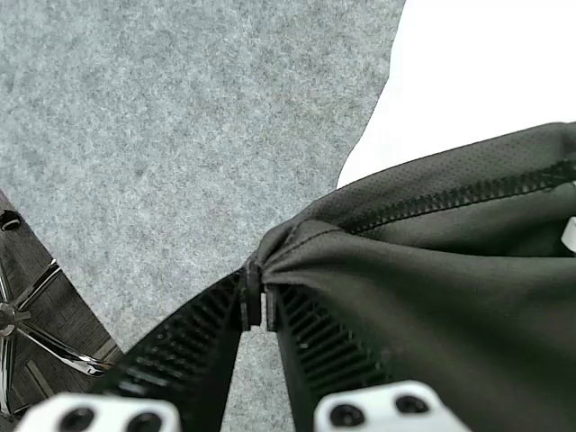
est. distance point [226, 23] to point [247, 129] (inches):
3
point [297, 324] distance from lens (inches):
4
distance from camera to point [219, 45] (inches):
10
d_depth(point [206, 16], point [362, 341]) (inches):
7
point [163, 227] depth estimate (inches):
10
